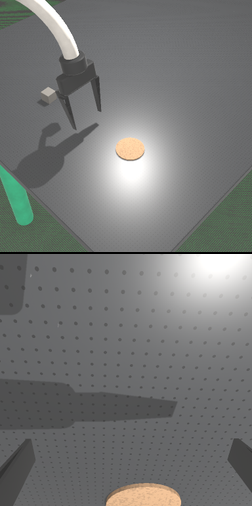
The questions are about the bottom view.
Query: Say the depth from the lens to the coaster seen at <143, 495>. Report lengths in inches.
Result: The coaster seen at <143, 495> sits about 7.7 inches away.
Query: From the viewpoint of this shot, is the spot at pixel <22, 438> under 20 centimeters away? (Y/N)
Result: Y
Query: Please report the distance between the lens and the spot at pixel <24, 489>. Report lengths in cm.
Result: Roughly 18.7 centimeters from the viewpoint.
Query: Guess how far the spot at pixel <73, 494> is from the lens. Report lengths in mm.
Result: 197 millimeters or so.
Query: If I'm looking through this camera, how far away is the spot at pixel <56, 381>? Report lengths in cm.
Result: About 11.4 centimeters.
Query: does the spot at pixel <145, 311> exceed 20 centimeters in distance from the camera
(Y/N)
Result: N
